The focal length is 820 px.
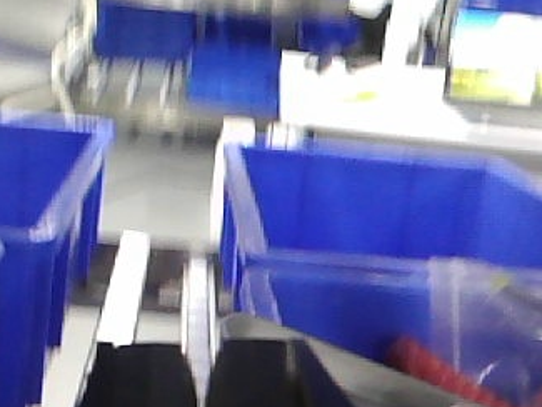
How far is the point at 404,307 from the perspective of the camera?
627 mm

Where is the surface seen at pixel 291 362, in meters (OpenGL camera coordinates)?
(0.003, -0.021, -0.110)

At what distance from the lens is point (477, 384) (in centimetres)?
58.7

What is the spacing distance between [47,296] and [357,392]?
0.292 meters

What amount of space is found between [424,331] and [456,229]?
43.6cm

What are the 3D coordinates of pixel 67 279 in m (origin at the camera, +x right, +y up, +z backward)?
(-0.192, -0.072, -0.773)

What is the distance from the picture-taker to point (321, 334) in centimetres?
64.2

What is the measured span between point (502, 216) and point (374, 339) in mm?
398

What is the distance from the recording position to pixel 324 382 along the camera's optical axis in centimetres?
10.7

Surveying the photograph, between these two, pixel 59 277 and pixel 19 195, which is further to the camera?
pixel 19 195

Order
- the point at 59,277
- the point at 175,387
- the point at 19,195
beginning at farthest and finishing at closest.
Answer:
the point at 19,195 > the point at 59,277 > the point at 175,387

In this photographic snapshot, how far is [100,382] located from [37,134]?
2.807 feet

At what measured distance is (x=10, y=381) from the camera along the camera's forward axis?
0.636 meters

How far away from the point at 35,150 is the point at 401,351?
1.651ft

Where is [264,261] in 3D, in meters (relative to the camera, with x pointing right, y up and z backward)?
(-0.005, -0.044, -0.629)

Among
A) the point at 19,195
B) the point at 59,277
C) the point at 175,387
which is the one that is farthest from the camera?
the point at 19,195

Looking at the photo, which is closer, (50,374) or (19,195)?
(50,374)

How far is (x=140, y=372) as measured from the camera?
0.108 metres

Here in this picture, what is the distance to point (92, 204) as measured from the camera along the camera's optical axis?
918 mm

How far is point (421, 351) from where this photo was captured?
619 millimetres

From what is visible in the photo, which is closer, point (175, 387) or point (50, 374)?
point (175, 387)

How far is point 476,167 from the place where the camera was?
3.391ft

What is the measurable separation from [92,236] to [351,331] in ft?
1.338
